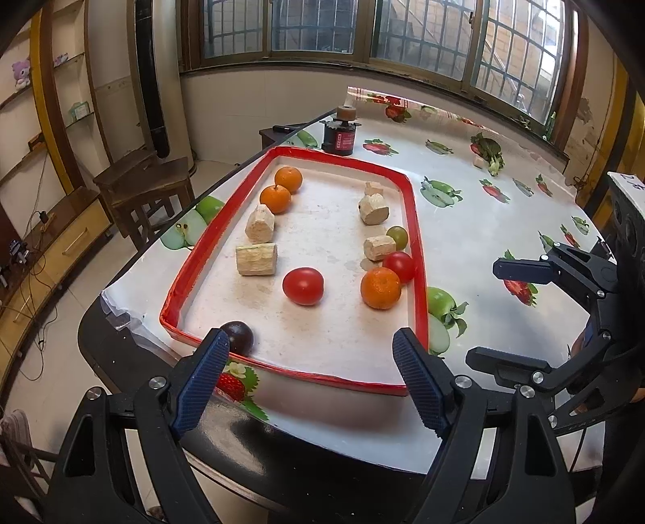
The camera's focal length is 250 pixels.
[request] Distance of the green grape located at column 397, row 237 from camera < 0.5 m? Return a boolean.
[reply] true
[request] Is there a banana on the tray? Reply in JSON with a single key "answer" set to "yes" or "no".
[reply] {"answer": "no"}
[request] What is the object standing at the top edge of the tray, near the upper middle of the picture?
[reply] It is a small dark bottle with a black cap and a label.
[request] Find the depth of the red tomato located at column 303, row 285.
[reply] about 0.197 m
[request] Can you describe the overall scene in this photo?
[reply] A table with a fruit-patterned cover holds a white tray with a red rim, on which there are small round fruits or vegetables and some pale, wood-like chunks. Black robot arms and grippers reach in from the bottom and right. Behind the table are barred windows, a stool and some shelves.
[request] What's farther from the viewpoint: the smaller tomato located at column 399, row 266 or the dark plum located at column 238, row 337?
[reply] the smaller tomato
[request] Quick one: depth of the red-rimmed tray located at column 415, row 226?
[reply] about 0.260 m
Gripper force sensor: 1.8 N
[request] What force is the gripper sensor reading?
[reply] The gripper force sensor reads 1.8 N.
